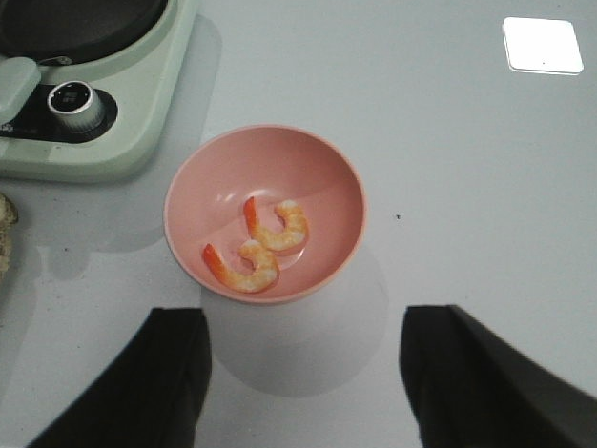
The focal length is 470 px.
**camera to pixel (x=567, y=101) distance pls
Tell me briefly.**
Depth: 0.426 m.

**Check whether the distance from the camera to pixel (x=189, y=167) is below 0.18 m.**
No

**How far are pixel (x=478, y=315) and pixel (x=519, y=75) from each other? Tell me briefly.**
It's about 0.245 m.

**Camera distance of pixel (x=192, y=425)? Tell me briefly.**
0.094 m or so.

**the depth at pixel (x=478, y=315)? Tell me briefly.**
Around 0.334 m.

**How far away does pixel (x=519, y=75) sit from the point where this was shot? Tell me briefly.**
Around 0.440 m.

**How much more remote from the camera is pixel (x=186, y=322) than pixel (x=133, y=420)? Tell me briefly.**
Depth difference is 0.024 m.

